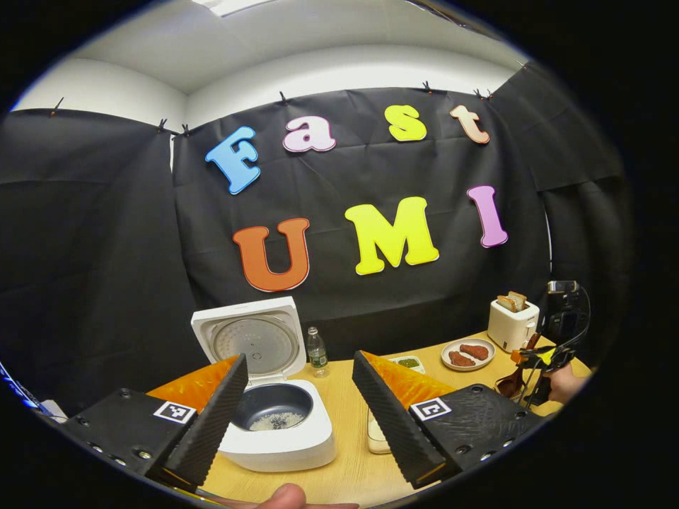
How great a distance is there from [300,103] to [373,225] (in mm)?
739

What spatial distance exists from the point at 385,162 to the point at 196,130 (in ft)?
3.010

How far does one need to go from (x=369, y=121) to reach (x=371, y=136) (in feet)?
0.301

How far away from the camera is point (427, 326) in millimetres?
809

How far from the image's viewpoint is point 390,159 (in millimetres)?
804

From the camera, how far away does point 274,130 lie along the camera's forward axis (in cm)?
82.3

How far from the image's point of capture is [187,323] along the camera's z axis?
726 millimetres

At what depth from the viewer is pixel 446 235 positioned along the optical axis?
804mm

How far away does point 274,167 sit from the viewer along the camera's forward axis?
834 mm

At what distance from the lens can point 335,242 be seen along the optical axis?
0.822 m

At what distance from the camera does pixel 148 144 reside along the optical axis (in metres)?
0.603

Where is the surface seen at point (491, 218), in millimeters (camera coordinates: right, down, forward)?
(647, -167, 779)

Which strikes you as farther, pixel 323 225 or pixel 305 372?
pixel 323 225

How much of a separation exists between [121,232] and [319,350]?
0.834 m

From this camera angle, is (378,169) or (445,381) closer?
(445,381)

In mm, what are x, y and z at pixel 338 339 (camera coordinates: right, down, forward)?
(4, 362, 793)

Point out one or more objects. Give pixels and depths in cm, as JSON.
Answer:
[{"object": "white rice cooker", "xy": [279, 424], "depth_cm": 36.5}]

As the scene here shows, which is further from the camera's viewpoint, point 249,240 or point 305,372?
point 249,240
